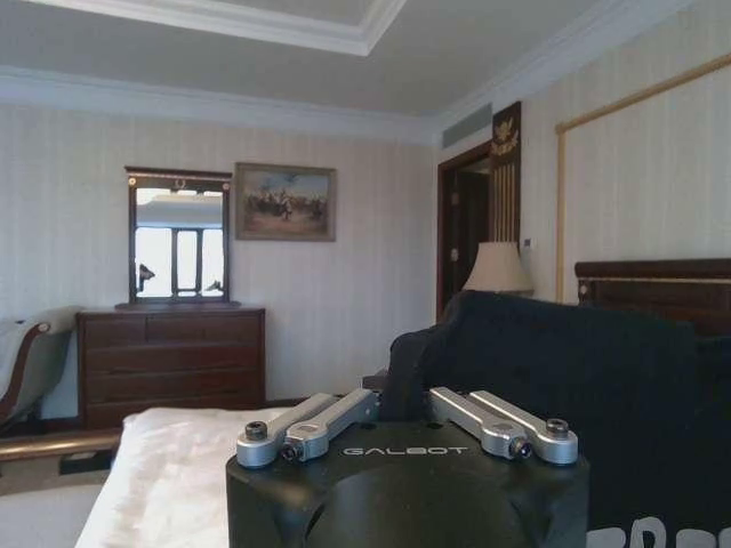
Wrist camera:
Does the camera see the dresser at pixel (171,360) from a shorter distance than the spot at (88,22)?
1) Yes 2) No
2
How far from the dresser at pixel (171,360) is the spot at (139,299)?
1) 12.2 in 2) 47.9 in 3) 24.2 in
3
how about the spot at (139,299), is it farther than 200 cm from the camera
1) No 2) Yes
2
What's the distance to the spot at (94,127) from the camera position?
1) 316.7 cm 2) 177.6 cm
1
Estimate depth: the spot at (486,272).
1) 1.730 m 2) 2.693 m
2
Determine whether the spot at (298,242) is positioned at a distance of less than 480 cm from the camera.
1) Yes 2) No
1
